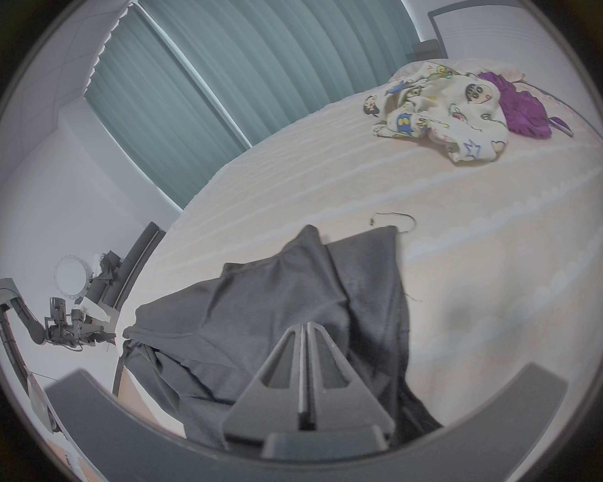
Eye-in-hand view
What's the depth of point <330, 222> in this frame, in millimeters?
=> 185 millimeters or so.
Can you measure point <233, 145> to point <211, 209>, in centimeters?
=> Close to 133.6 centimeters.
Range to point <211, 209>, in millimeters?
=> About 531 millimeters from the camera.
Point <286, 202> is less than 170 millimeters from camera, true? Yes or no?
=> No
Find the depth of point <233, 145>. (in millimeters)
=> That's 1466 millimeters.
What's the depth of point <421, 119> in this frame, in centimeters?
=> I'd say 14.8 centimeters.
